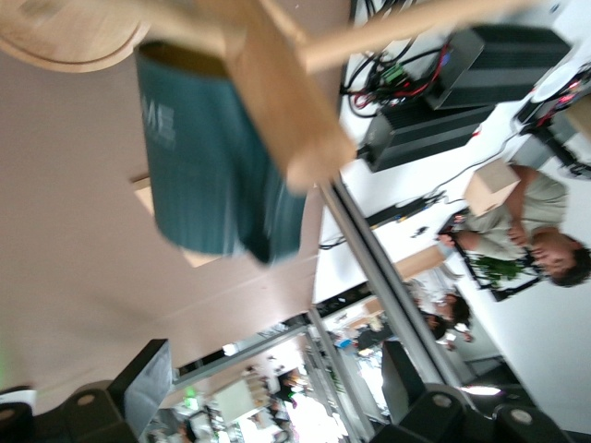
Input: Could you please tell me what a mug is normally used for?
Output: A mug is normally used for holding and drinking beverages such as coffee or tea.
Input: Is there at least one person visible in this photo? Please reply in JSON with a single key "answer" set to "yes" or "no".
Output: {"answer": "yes"}
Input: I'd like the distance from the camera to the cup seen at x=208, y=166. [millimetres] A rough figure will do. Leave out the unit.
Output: 159
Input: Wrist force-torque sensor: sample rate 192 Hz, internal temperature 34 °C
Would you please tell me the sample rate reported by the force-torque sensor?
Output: The reported sample rate is 192 Hz.
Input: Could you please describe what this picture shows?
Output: A tilted wrist-camera view shows a dark teal mug and wooden items by a tabletop, with black gripper fingers at the bottom edge and people and electronic equipment in the background.
